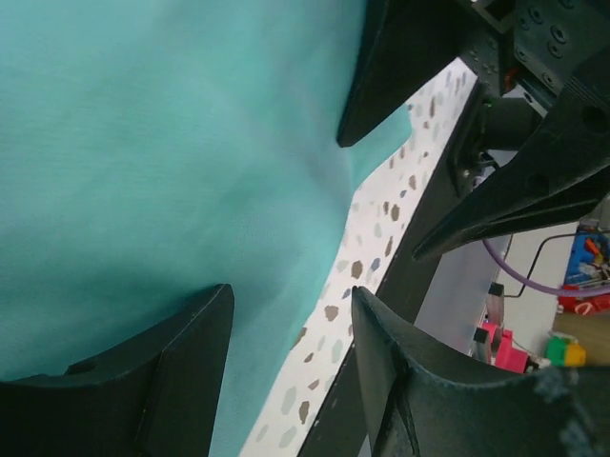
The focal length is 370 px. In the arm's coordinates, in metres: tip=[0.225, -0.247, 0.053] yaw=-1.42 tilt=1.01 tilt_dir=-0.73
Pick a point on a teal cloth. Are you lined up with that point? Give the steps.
Teal cloth: pixel (174, 166)
Spot straight below the gripper: (240, 274)
Error right in the picture ~ -0.031 m
Error up in the picture ~ 0.050 m
Picture right, in the arm's axes = (cos(yaw), sin(yaw)) = (cos(-1.42), sin(-1.42)) = (0.150, -0.989)
Picture up, in the arm's axes = (-sin(yaw), cos(yaw)) = (0.989, 0.150)
Move = error right * picture right + error up * picture up = -0.031 * (0.150, -0.989) + 0.050 * (0.989, 0.150) = (0.045, 0.038) m
New position = tip + move = (0.225, -0.247) + (0.045, 0.038) = (0.270, -0.209) m
Length of the move = sqrt(0.045**2 + 0.038**2) = 0.059 m
Lined up (within 0.02 m)? 0.059 >= 0.02, so no
